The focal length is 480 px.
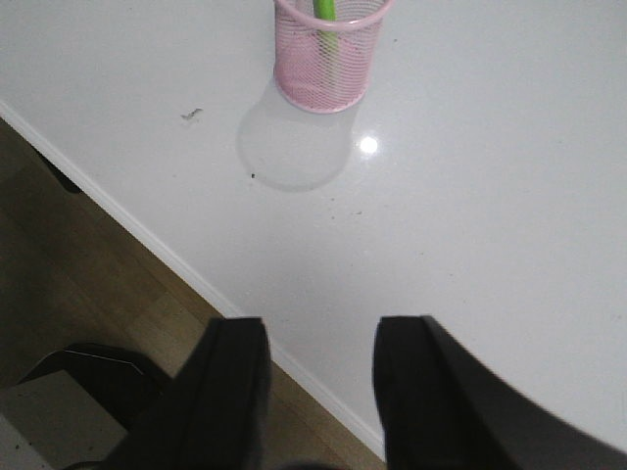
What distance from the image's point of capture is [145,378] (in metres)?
1.035

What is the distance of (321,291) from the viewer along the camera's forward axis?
1.133ft

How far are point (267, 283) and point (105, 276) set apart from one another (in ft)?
3.066

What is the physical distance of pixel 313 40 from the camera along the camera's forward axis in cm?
32.9

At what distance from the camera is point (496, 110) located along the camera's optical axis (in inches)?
16.35

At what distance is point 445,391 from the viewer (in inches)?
3.43

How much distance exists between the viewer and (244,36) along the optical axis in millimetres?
429

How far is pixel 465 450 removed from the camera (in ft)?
0.245

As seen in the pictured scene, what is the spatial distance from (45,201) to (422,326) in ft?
4.293

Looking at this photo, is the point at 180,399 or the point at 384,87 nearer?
the point at 180,399

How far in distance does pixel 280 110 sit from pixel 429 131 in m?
0.125

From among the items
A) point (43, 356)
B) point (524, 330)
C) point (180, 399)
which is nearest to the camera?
point (180, 399)

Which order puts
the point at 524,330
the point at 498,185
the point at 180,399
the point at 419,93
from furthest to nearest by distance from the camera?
1. the point at 419,93
2. the point at 498,185
3. the point at 524,330
4. the point at 180,399

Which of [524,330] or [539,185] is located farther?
[539,185]

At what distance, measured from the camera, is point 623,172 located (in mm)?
399

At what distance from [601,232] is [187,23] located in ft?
1.265

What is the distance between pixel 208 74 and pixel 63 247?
3.081 ft

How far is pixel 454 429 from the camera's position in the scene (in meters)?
0.079

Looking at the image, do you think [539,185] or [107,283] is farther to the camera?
[107,283]

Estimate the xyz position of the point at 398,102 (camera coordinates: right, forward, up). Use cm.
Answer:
(7.5, 41.2, 10.4)

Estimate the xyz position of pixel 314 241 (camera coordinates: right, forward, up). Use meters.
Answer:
(0.003, 0.360, -0.013)

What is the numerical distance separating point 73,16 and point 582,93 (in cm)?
45.0

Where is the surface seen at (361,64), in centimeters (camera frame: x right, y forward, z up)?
(3.8, 36.3, 12.0)
